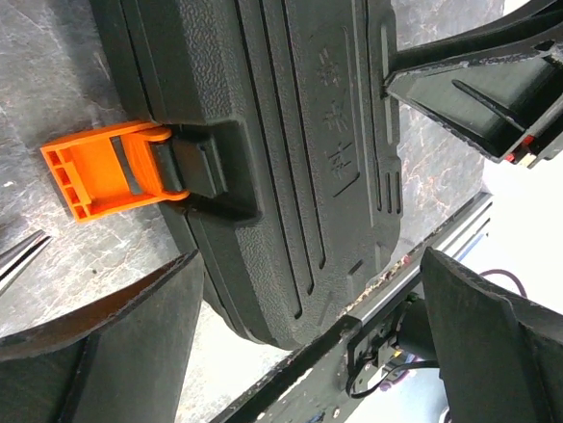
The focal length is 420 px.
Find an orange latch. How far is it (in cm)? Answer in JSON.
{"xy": [100, 160], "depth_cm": 17.5}
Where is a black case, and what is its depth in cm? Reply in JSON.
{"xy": [247, 54], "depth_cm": 15.5}
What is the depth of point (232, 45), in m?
0.149
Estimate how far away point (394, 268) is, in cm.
46.1
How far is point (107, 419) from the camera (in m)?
0.078
